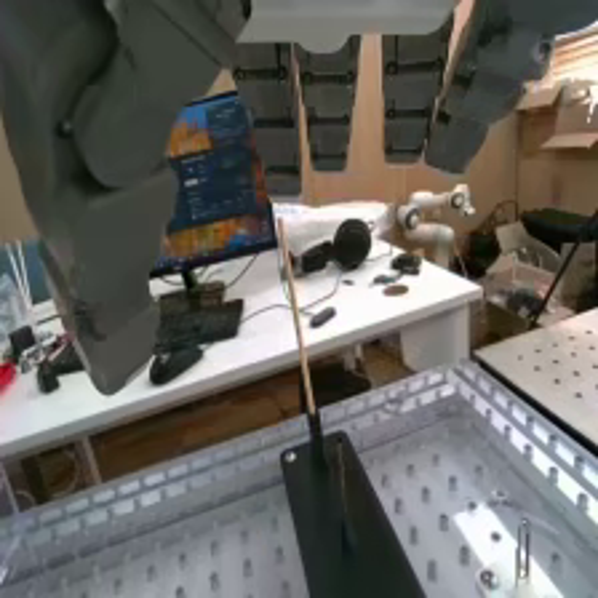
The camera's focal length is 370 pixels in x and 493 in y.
the spot at (x=551, y=238) distance from lens:
7.0 feet
the spot at (x=583, y=577) depth estimate:
0.8 feet
the spot at (x=233, y=524) z distance from camera:
1.0 feet
the spot at (x=484, y=148) range from camera:
9.4 feet
